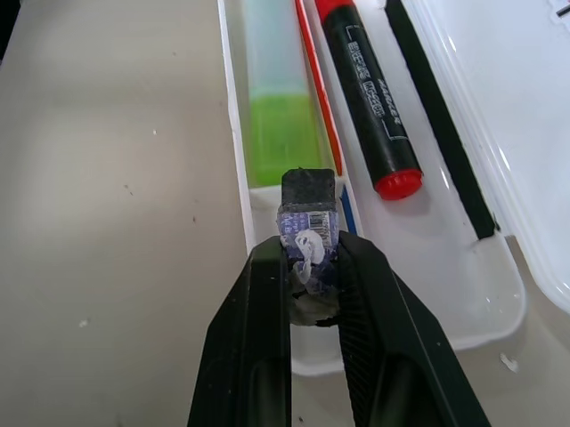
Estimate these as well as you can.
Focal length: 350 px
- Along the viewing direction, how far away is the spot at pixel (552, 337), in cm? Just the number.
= 11.3
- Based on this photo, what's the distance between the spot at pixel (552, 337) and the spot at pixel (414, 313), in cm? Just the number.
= 8.1
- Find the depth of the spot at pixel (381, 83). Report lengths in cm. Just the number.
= 13.2
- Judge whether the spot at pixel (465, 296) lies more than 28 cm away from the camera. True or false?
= false
